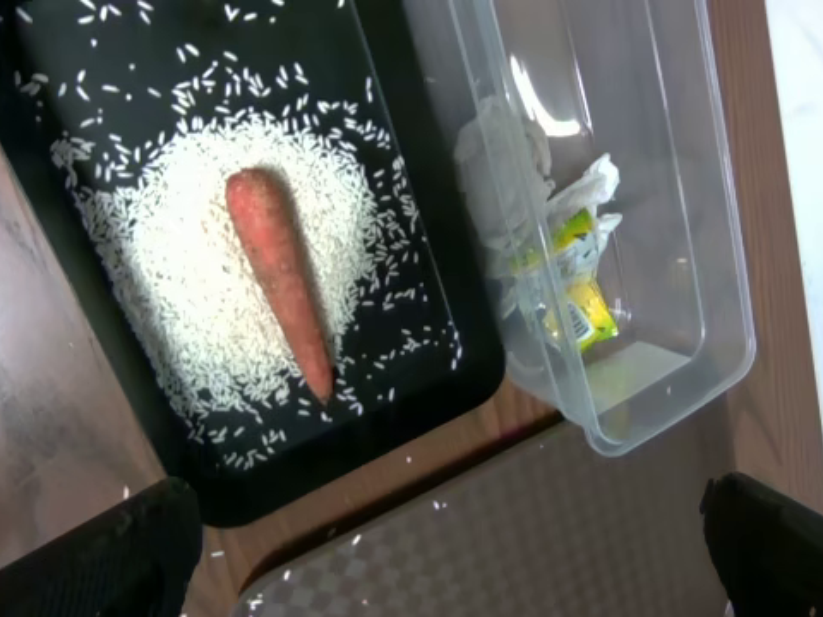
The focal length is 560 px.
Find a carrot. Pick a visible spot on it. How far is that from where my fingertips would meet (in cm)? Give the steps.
Where the fingertips would meet: at (442, 506), depth ≈ 9.5 cm
Carrot: at (256, 196), depth ≈ 26.9 cm
Ahead = object depth - fingertip depth = 26.9 - 9.5 = 17.4 cm
Right of the fingertips ≈ -9.2 cm
Down from the fingertips ≈ -8.8 cm
Total distance = √(ahead² + right² + down²) = √(17.4² + (-9.2)² + (-8.8)²) = 21.6 cm
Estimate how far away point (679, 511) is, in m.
0.473
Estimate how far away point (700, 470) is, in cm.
47.6
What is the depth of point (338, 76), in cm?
30.4
